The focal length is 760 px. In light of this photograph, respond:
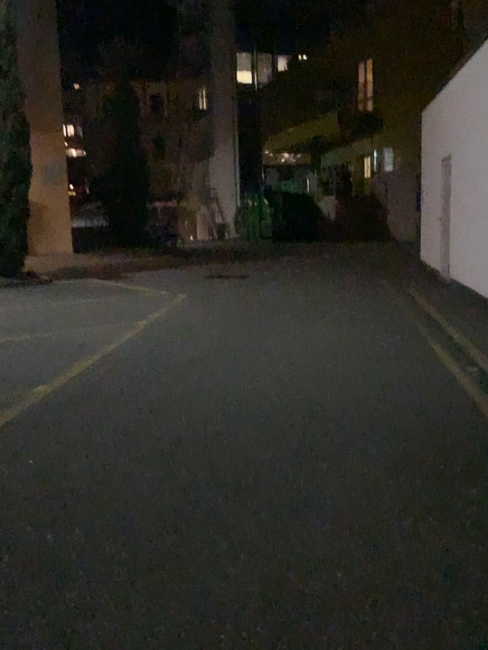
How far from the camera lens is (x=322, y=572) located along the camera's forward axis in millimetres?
2957

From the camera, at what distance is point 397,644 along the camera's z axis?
97.4 inches

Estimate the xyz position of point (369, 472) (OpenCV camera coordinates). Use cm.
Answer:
(66, 78, 399)

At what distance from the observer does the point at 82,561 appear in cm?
307

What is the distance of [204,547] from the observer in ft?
10.5

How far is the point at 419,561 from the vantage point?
3038mm

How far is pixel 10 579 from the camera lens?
293cm

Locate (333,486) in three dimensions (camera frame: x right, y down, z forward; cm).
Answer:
(45, 82, 383)

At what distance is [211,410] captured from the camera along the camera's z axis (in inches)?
192

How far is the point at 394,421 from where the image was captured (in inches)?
184

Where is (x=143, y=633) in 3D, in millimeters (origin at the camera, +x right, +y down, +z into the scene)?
(-335, 1032, 2555)

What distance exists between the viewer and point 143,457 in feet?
13.8
